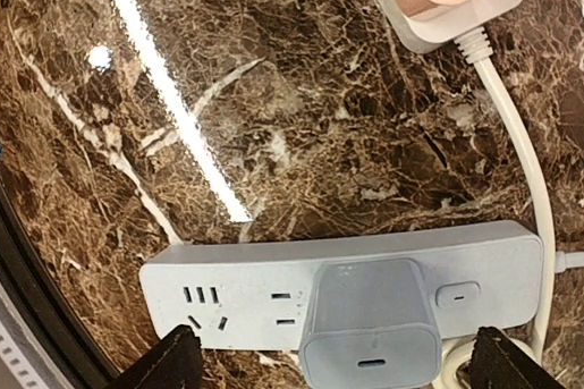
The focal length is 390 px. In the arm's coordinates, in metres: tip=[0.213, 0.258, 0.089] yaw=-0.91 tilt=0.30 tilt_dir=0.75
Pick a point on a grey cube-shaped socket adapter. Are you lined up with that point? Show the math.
Grey cube-shaped socket adapter: pixel (371, 339)
Where the gripper would land: (339, 327)
Error right in the picture ≈ 0.010 m
Error up in the picture ≈ -0.002 m
Picture right, in the arm's axes = (cos(yaw), sin(yaw)) = (cos(-0.91), sin(-0.91)) = (0.614, -0.790)
Picture up, in the arm's axes = (-sin(yaw), cos(yaw)) = (0.790, 0.614)
Move = error right · picture right + error up · picture up = 0.010 · (0.614, -0.790) + (-0.002) · (0.790, 0.614) = (0.005, -0.009) m
New position = tip + move = (0.213, 0.258) + (0.005, -0.009) = (0.218, 0.249) m
Length of the move = √(0.005² + (-0.009)²) = 0.010 m
Lined up (within 0.02 m)? 0.010 < 0.02, so yes
